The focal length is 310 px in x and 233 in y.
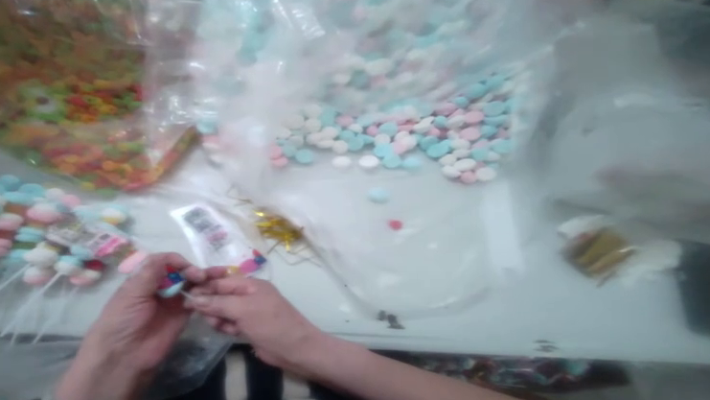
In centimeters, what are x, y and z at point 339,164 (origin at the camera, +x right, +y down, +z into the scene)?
(-2.5, -7.0, 47.6)

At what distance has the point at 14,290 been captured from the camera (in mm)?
235

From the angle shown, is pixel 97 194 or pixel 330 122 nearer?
pixel 97 194

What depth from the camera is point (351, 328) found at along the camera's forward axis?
0.369 metres

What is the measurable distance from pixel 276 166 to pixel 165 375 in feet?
1.136

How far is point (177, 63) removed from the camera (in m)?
0.382

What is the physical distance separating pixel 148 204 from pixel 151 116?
15.5 cm

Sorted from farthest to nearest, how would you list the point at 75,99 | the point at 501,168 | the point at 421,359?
the point at 421,359
the point at 501,168
the point at 75,99

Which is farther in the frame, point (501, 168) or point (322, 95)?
point (501, 168)

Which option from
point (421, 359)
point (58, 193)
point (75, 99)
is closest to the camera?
point (58, 193)

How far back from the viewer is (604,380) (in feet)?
2.488

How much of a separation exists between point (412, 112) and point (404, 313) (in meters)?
0.376

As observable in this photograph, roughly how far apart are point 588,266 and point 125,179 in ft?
2.085

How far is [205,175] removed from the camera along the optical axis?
1.284 feet

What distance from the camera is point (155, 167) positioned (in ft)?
1.122

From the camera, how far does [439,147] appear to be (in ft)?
1.782

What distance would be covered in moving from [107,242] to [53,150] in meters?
0.242

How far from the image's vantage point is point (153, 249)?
0.321 metres

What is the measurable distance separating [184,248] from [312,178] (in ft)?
0.716

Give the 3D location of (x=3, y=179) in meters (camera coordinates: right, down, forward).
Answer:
(-0.426, -0.039, 0.269)

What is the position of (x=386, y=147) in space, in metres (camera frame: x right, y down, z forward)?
(0.042, -0.105, 0.516)

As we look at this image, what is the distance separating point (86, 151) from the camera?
314 millimetres
